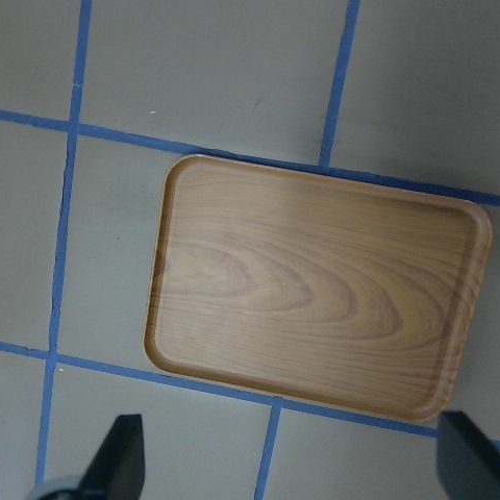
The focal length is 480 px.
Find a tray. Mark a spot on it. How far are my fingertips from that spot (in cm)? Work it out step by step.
Where the fingertips would meet: pixel (287, 424), depth ≈ 16.0 cm
Tray: pixel (307, 286), depth ≈ 47.0 cm
Ahead = object depth - fingertip depth = 47.0 - 16.0 = 31.0 cm
Right of the fingertips ≈ 4.3 cm
Down from the fingertips ≈ -2.2 cm
Distance = sqrt(ahead^2 + right^2 + down^2) = sqrt(31.0^2 + 4.3^2 + (-2.2)^2) = 31.4 cm
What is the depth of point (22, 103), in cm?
46.3
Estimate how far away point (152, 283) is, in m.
0.48
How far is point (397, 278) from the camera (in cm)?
46.1
